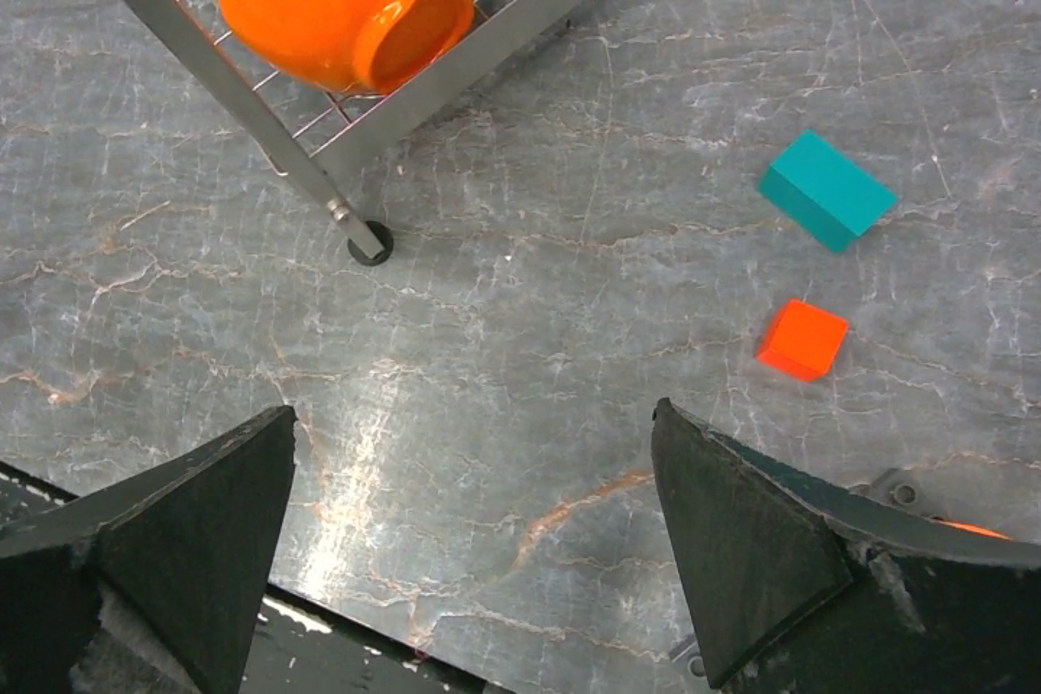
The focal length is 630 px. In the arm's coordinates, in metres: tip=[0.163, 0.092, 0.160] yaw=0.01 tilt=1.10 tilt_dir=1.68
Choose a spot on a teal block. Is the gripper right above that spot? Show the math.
Teal block: at (827, 188)
Going straight down, the gripper lands at: (535, 449)
Gap right in the picture ≈ 0.133 m
Gap up in the picture ≈ 0.111 m
Picture right, in the arm's axes = (cos(yaw), sin(yaw)) = (cos(0.01), sin(0.01)) = (1.000, 0.010)
Picture up, in the arm's axes = (-sin(yaw), cos(yaw)) = (-0.010, 1.000)
Move = gap right × picture right + gap up × picture up = 0.133 × (1.000, 0.010) + 0.111 × (-0.010, 1.000) = (0.132, 0.112) m
Target = tip + move = (0.163, 0.092) + (0.132, 0.112) = (0.295, 0.204) m
Length of the move = √(0.132² + 0.112²) = 0.173 m
Lined up (within 0.02 m)? 0.173 ≥ 0.02, so no
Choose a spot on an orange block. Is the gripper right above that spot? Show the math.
Orange block: at (803, 340)
Going straight down, the gripper lands at: (535, 449)
Gap right in the picture ≈ 0.115 m
Gap up in the picture ≈ 0.043 m
Picture right, in the arm's axes = (cos(yaw), sin(yaw)) = (cos(0.01), sin(0.01)) = (1.000, 0.010)
Picture up, in the arm's axes = (-sin(yaw), cos(yaw)) = (-0.010, 1.000)
Move = gap right × picture right + gap up × picture up = 0.115 × (1.000, 0.010) + 0.043 × (-0.010, 1.000) = (0.115, 0.044) m
Target = tip + move = (0.163, 0.092) + (0.115, 0.044) = (0.278, 0.136) m
Length of the move = √(0.115² + 0.044²) = 0.123 m
Lined up (within 0.02 m)? 0.123 ≥ 0.02, so no
